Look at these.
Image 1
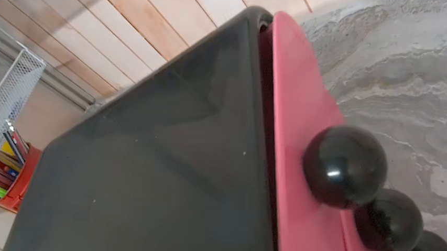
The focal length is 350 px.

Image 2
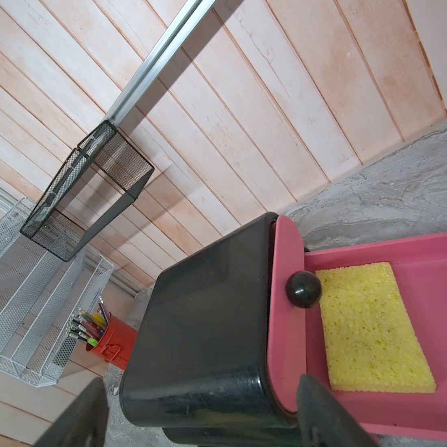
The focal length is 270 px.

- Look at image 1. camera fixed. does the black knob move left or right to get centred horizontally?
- Left
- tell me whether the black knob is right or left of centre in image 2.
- Right
